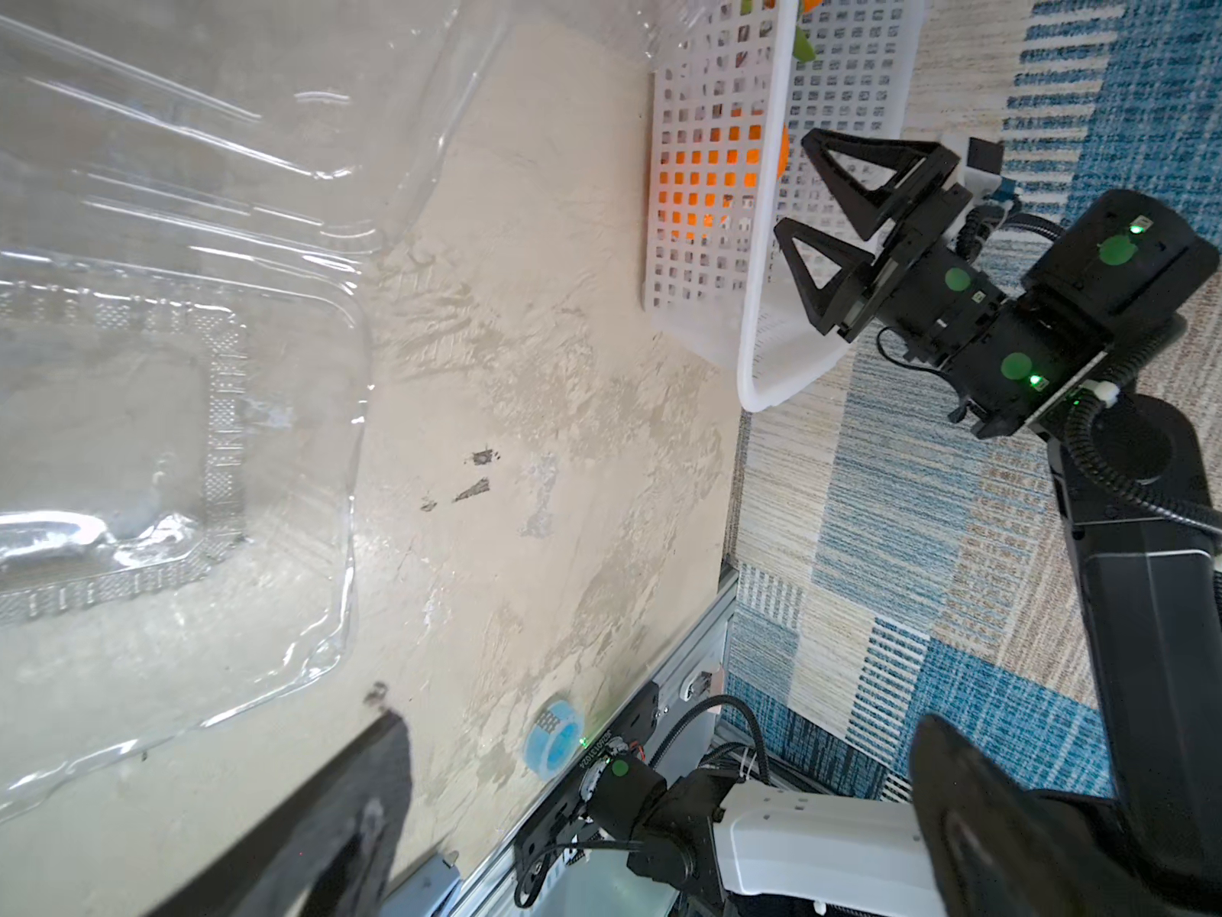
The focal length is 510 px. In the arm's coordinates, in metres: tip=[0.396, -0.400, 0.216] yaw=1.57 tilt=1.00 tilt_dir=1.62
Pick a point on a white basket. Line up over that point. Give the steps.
White basket: at (735, 90)
Spot straight below the gripper: (227, 468)
Gap right in the picture: about 0.234 m
Gap up in the picture: about 0.132 m
Picture right, in the arm's axes = (cos(yaw), sin(yaw)) = (cos(1.57), sin(1.57)) = (0.001, 1.000)
Picture up, in the arm's axes = (-sin(yaw), cos(yaw)) = (-1.000, 0.001)
Move = gap right * picture right + gap up * picture up = 0.234 * (0.001, 1.000) + 0.132 * (-1.000, 0.001) = (-0.132, 0.234) m
New position = tip + move = (0.396, -0.400) + (-0.132, 0.234) = (0.264, -0.166) m
Length of the move = sqrt((-0.132)^2 + 0.234^2) = 0.269 m
Lined up before moving (within 0.02 m)? 0.269 >= 0.02, so no
